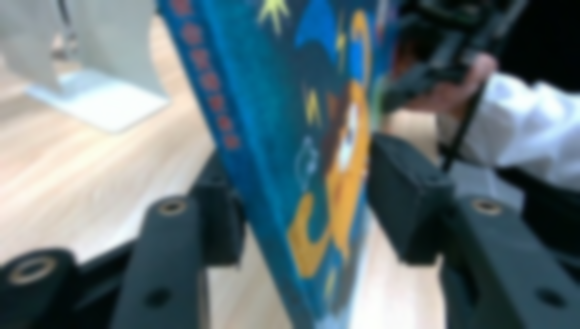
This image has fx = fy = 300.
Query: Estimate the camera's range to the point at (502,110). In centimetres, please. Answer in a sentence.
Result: From where the picture was taken, the point at (502,110) is about 32.6 centimetres away.
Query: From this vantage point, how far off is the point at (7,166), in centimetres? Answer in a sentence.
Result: The point at (7,166) lies at roughly 24.4 centimetres from the camera.
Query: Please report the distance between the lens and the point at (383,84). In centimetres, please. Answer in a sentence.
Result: The range from the camera to the point at (383,84) is 19.6 centimetres.
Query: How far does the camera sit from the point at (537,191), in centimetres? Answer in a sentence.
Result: The point at (537,191) is at a depth of 40.3 centimetres.
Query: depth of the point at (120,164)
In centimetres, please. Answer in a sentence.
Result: In this image, the depth of the point at (120,164) is roughly 26.8 centimetres.
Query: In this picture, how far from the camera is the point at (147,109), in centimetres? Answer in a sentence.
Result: Measured from the camera, the point at (147,109) is 33.8 centimetres away.
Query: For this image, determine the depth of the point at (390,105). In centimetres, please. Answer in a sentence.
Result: Along the camera's viewing axis, the point at (390,105) is 20.5 centimetres out.
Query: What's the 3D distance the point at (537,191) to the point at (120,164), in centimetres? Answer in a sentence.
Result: The direct distance between the point at (537,191) and the point at (120,164) works out to 51.0 centimetres.
